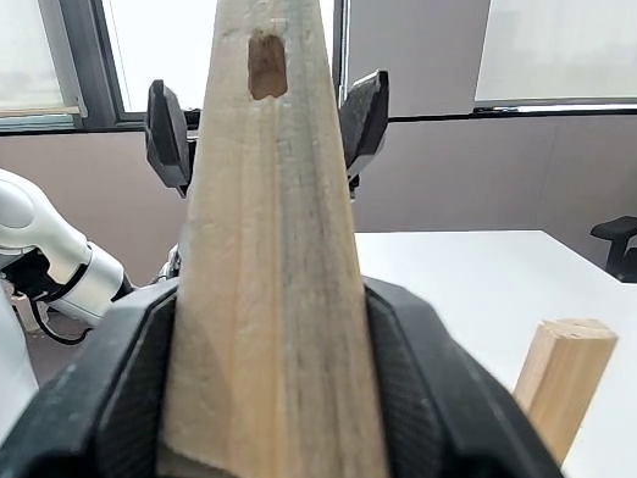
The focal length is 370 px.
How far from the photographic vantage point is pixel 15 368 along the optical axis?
0.785 feet

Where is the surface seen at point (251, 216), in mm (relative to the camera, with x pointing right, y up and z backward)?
(-16, 5, -87)

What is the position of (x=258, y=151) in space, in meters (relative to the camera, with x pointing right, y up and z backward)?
(-0.016, 0.022, -0.096)

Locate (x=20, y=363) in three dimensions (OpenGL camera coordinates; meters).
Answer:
(-0.218, -0.091, -0.248)

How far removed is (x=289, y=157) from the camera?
0.095 meters

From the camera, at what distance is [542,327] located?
8.88 inches

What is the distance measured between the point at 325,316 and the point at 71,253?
337mm

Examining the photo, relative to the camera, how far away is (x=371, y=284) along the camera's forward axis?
0.294 ft

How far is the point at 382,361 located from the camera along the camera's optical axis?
0.073 metres

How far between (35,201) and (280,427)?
337mm

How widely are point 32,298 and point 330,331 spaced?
1.139ft

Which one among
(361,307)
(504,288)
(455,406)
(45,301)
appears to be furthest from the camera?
(504,288)

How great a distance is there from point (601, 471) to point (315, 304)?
0.456 meters

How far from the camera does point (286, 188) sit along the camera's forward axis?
0.091m

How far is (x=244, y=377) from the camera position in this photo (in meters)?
0.070

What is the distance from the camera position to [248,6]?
0.123m

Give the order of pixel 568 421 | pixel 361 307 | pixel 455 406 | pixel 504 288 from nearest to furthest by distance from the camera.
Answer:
pixel 455 406, pixel 361 307, pixel 568 421, pixel 504 288

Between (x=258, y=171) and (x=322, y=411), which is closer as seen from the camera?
(x=322, y=411)

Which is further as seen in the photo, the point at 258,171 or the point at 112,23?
the point at 112,23

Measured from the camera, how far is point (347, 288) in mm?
81

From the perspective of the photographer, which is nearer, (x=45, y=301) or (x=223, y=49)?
(x=223, y=49)

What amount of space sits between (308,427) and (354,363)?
15 mm

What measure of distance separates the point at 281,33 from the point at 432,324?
0.094 m
